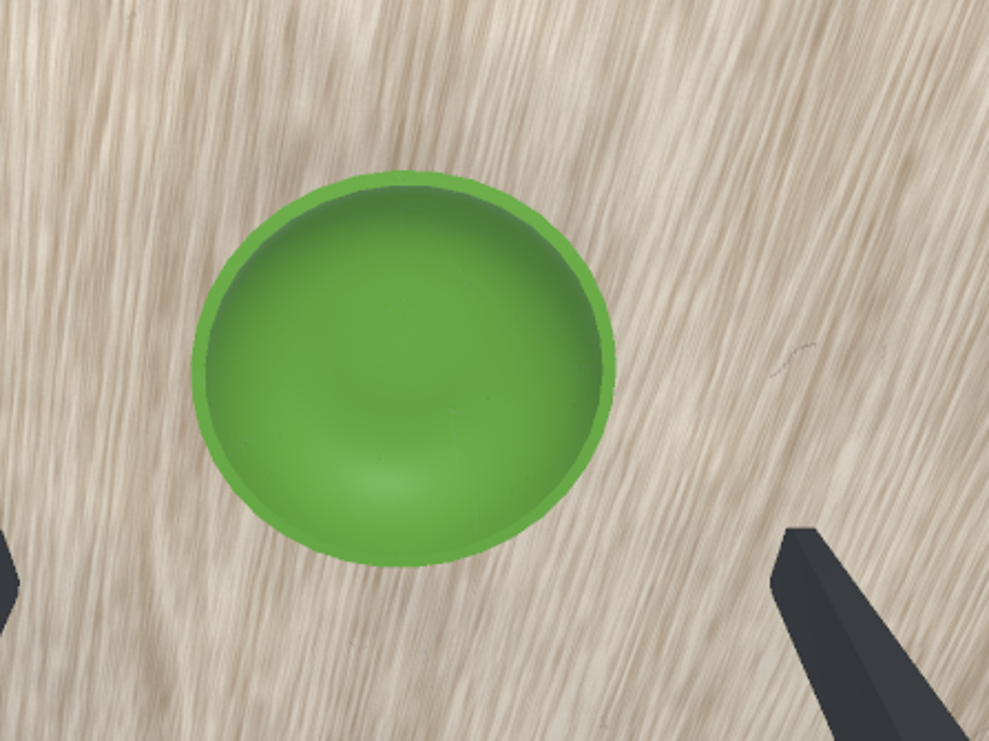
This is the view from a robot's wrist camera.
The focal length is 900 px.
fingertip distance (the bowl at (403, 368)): 4.3 inches
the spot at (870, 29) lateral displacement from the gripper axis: 4.2 inches to the right
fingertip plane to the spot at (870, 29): 5.0 inches
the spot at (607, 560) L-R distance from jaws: 2.2 inches to the right
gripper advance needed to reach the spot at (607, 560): 3.6 inches
